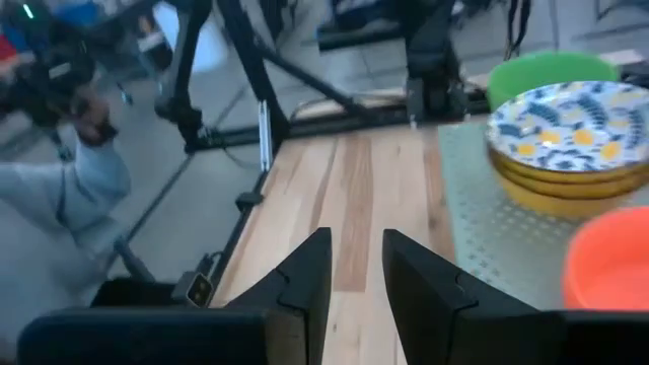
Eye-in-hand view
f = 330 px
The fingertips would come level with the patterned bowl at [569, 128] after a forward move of 204 millimetres.
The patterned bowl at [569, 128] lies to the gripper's right.
